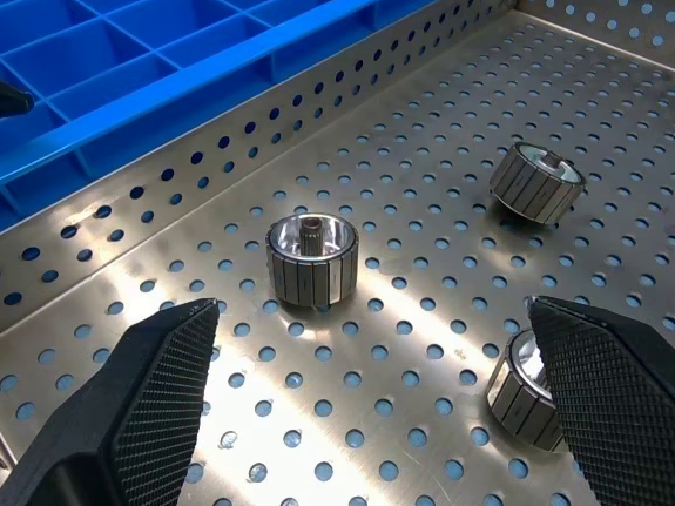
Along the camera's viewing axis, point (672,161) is 11 inches out.
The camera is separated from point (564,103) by 12 inches.
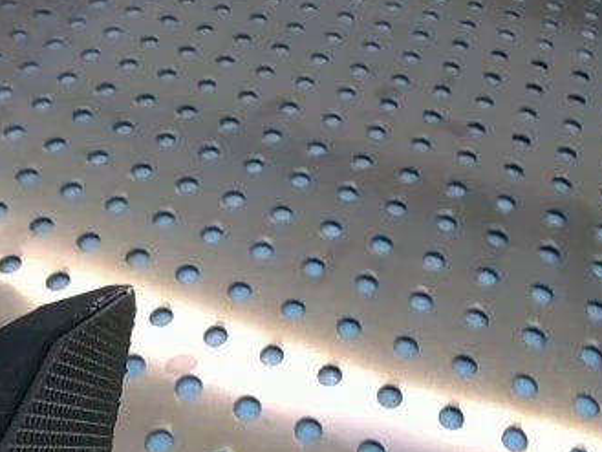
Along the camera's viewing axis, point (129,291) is 4 inches out.
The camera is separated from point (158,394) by 7 inches.
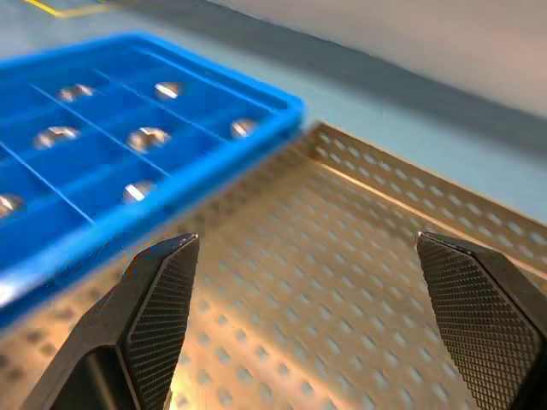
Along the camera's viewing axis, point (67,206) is 9 inches out.
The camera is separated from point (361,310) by 9 inches.
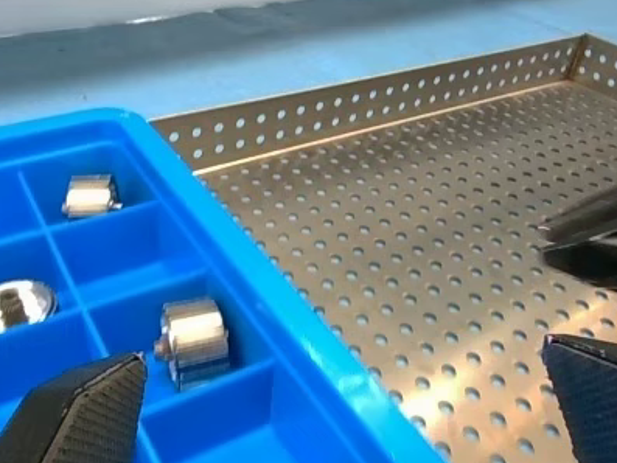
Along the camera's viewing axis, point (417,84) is 18 inches out.
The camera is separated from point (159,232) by 11 inches.
